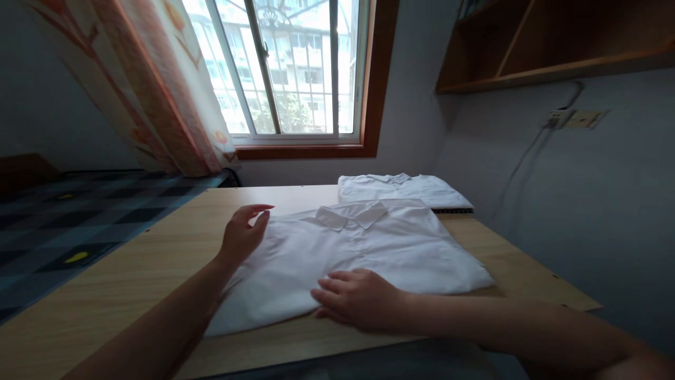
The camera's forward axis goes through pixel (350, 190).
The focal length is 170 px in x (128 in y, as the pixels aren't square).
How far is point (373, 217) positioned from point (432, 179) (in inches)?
16.97

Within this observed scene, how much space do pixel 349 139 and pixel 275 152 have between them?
20.08 inches

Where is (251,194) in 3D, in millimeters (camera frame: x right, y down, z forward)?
(-352, 18, 602)

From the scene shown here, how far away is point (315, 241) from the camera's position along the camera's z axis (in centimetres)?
39.4

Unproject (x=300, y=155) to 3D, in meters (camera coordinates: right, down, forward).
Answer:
(-0.333, -0.320, 1.140)

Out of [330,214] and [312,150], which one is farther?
[312,150]

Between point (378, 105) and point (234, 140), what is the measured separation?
92.4 centimetres

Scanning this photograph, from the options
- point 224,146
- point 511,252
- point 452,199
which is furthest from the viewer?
point 224,146

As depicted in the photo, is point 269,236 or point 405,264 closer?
point 405,264

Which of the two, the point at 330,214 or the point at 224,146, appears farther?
the point at 224,146

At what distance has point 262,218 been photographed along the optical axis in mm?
315

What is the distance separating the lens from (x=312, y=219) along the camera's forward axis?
0.47 meters

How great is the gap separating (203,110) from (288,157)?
1.612 feet

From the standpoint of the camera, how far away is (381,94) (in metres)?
0.99

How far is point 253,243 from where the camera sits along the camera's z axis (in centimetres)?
28.5

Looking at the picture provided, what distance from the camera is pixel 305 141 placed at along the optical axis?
1.12 m

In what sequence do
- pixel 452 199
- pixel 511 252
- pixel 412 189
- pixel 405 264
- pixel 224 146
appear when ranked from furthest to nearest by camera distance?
pixel 224 146, pixel 412 189, pixel 452 199, pixel 511 252, pixel 405 264

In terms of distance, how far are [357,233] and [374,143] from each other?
97.3cm

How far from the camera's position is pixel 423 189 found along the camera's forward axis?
635 mm

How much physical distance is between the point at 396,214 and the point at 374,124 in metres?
0.92

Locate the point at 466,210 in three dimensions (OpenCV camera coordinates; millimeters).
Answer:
(376, 85, 539)

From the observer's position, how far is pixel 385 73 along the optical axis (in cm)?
91.5

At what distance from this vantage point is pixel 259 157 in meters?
1.09
